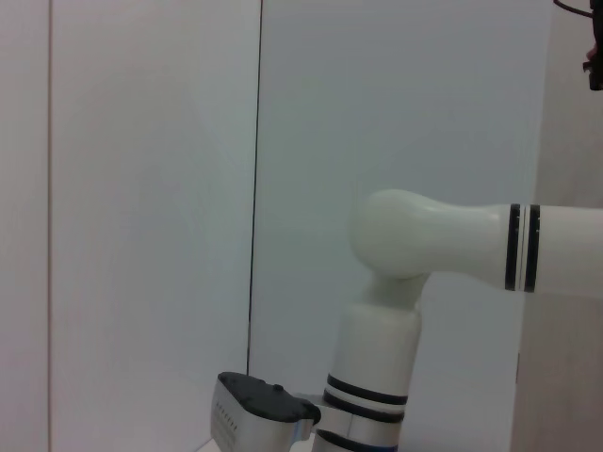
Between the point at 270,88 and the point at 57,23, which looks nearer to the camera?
the point at 57,23

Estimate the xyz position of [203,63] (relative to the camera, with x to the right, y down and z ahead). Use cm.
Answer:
(-10.8, -19.6, 68.4)

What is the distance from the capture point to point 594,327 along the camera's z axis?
153.5 cm

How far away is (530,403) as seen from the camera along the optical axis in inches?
62.65

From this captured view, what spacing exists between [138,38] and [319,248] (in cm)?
37.7

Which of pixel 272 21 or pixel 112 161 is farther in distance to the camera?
pixel 272 21

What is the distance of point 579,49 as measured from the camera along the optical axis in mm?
1810

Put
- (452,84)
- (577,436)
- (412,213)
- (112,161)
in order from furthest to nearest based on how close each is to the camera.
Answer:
(577,436) → (452,84) → (112,161) → (412,213)

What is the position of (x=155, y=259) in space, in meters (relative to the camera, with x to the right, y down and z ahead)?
(-0.154, 0.035, 0.637)

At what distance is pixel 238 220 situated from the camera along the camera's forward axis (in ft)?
2.609

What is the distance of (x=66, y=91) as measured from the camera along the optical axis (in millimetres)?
501

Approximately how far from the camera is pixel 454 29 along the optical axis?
73.1cm

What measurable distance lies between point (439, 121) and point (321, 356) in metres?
0.371

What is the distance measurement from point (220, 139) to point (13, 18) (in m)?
0.316

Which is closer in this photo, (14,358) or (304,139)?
(14,358)

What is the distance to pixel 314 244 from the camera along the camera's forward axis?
819mm

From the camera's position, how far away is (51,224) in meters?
0.499

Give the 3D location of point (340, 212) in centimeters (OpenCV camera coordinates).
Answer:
(6.4, -2.2, 80.2)

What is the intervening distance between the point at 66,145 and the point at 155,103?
13.2 cm

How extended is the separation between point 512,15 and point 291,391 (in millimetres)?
594

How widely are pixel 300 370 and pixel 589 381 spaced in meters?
1.068

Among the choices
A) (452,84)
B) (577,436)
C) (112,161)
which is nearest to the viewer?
(112,161)

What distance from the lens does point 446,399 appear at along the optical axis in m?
0.798
